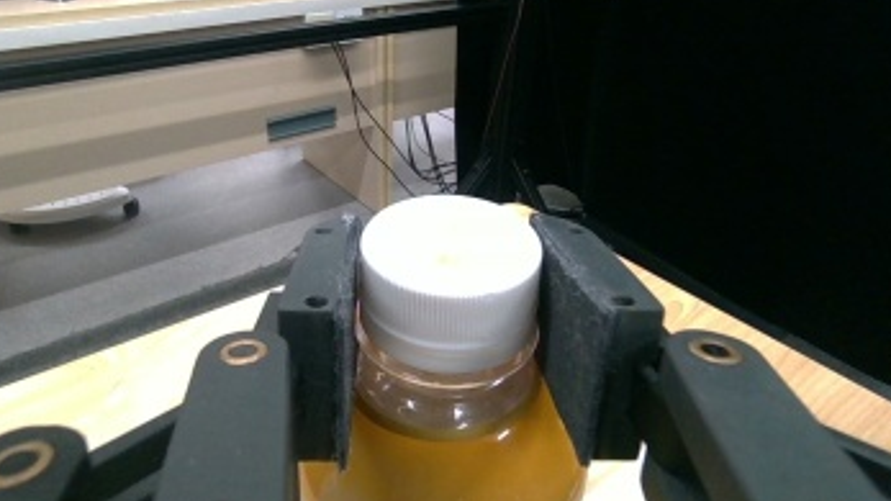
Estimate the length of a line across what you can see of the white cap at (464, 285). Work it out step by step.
True size ≈ 2.5 cm
Endpoints: (360, 285), (537, 285)
Size in pixels = 537 - 360 = 177 px
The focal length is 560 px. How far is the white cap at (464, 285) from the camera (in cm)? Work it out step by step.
Depth = focal length × true size / size in pixels = 560 × 2.5 / 177 = 7.9 cm
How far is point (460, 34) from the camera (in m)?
1.411
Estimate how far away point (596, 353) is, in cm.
7.1
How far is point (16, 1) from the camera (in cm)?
125.7
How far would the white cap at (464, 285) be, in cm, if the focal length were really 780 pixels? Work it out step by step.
Depth = focal length × true size / size in pixels = 780 × 2.5 / 177 = 11.0 cm
